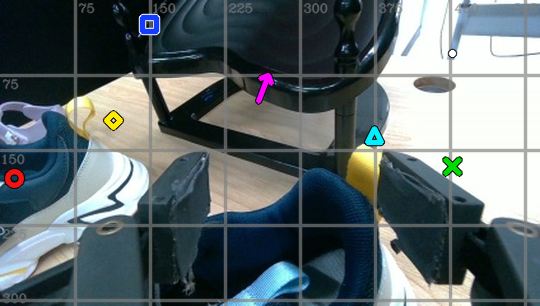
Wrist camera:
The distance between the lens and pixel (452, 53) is 146 centimeters.
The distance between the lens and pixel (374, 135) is 28 centimeters.
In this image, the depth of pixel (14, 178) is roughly 20 centimeters.
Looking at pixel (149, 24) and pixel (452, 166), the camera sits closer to pixel (452, 166).
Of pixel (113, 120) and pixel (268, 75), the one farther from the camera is pixel (113, 120).
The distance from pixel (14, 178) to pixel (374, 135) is 31 centimeters.
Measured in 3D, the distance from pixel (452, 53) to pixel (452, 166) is 155 centimeters.
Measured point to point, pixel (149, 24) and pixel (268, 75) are 21 centimeters apart.
